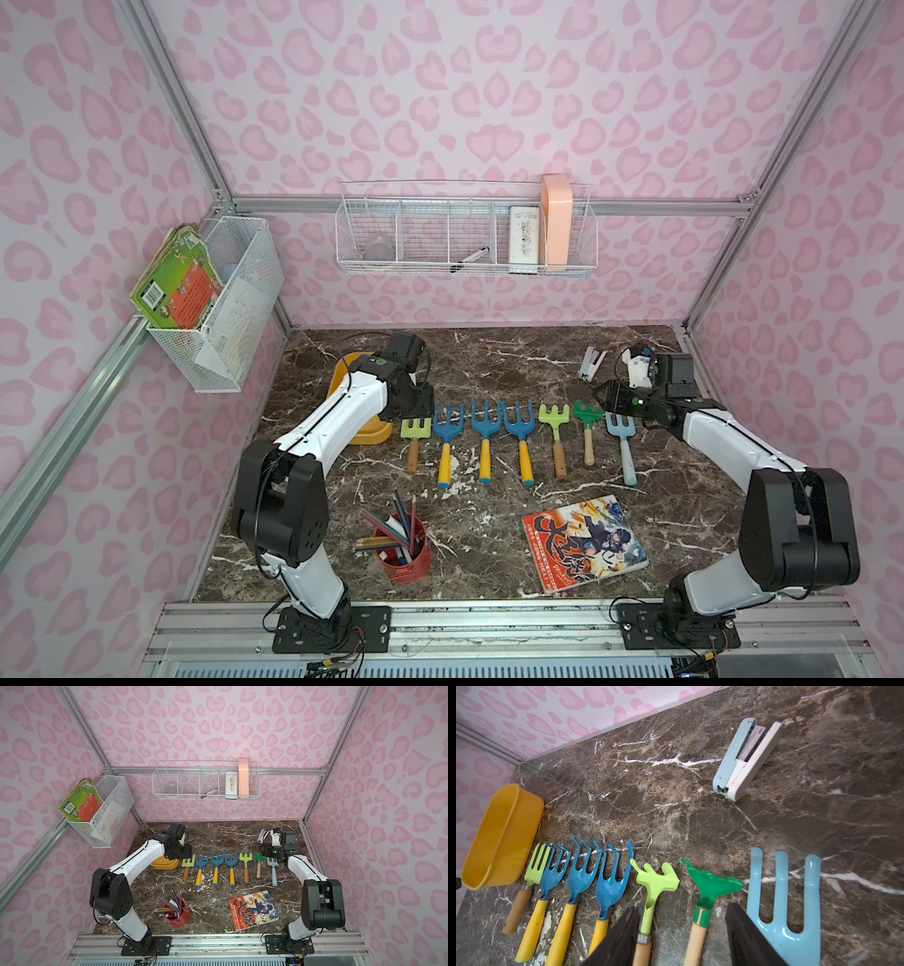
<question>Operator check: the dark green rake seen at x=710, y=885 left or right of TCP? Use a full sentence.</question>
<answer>Aligning the TCP with the dark green rake seen at x=710, y=885 requires a shift to the right.</answer>
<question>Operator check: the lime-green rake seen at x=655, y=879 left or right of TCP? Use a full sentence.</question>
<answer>Aligning the TCP with the lime-green rake seen at x=655, y=879 requires a shift to the left.</answer>
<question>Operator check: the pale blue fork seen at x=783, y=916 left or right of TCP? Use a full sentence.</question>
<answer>Aligning the TCP with the pale blue fork seen at x=783, y=916 requires a shift to the right.</answer>
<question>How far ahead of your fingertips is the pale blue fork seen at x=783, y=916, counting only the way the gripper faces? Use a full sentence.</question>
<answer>In the pointing direction, the distance still to close between the jaws and the pale blue fork seen at x=783, y=916 is 4.5 centimeters.</answer>
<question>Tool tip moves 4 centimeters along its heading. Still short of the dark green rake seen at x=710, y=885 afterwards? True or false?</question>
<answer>true</answer>
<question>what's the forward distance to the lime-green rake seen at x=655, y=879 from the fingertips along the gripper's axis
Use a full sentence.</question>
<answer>The along-axis distance from the fingertips to the lime-green rake seen at x=655, y=879 works out to 11.2 centimeters.</answer>
